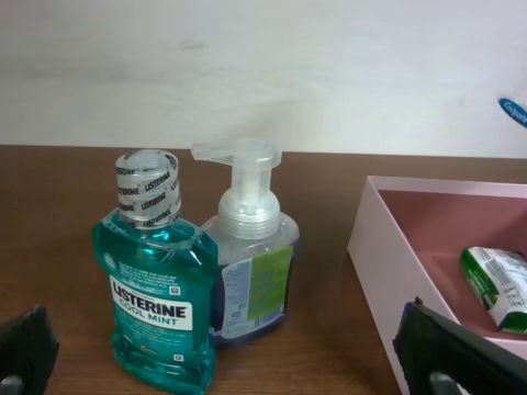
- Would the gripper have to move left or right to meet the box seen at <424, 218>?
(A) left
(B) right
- (B)
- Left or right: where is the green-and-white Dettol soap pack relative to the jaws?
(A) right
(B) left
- (A)
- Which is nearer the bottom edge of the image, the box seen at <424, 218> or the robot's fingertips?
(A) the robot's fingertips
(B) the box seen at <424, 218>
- (A)
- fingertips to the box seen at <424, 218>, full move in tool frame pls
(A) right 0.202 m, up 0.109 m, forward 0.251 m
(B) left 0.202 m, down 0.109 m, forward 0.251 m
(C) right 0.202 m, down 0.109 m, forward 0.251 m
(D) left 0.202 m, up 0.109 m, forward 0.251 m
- (C)
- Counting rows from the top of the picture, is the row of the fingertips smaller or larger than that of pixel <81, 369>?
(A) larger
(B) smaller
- (B)
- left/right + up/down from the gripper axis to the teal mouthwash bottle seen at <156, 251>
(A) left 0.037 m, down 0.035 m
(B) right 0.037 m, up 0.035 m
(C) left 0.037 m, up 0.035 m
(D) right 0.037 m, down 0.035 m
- (A)
